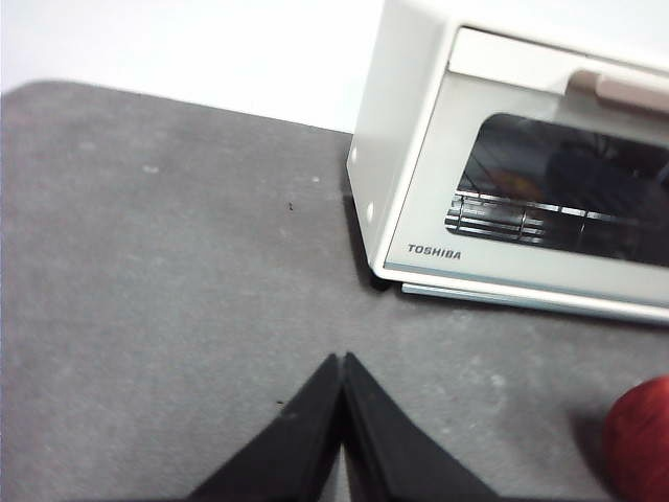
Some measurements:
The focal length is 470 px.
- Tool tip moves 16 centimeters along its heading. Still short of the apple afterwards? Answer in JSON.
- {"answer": false}
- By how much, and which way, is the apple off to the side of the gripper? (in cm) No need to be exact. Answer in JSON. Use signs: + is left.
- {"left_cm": -15}
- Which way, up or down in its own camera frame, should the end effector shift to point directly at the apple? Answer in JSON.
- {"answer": "down"}
